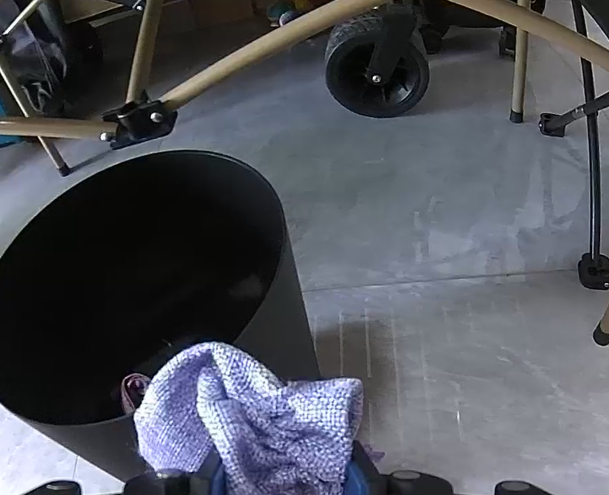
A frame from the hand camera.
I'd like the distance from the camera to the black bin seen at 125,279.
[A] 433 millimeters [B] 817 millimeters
A

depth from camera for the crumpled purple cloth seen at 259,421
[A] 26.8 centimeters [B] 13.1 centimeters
B

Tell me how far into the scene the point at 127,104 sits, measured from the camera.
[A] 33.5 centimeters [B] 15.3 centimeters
A

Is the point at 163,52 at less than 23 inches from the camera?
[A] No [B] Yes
A

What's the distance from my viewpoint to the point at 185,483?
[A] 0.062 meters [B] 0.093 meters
B

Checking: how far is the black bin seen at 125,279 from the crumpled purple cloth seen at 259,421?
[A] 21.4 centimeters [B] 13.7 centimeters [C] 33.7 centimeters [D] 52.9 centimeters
C

